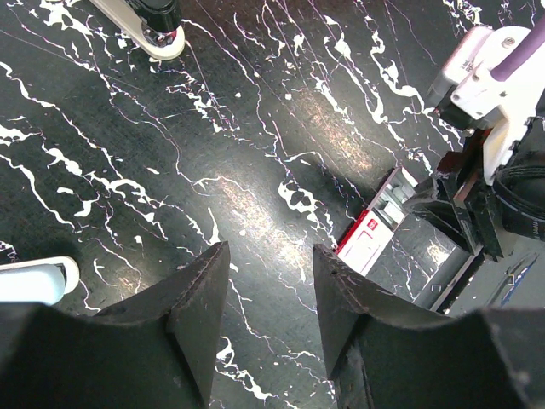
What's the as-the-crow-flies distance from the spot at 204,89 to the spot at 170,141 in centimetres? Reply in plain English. The real-world distance between the spot at 204,89 and the spot at 170,141 is approximately 5.6 cm.
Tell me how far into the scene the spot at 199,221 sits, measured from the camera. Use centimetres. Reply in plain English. As far as I can tell, the spot at 199,221 is 29.6 cm from the camera.
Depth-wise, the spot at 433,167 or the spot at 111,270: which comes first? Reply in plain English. Comparing the spot at 433,167 with the spot at 111,270, the nearer to the camera is the spot at 111,270.
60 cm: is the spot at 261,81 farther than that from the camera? No.
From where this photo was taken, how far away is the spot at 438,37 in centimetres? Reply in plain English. In this image, the depth of the spot at 438,37 is roughly 37.1 cm.
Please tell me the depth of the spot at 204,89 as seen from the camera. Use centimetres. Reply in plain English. In camera coordinates, the spot at 204,89 has a depth of 29.4 cm.
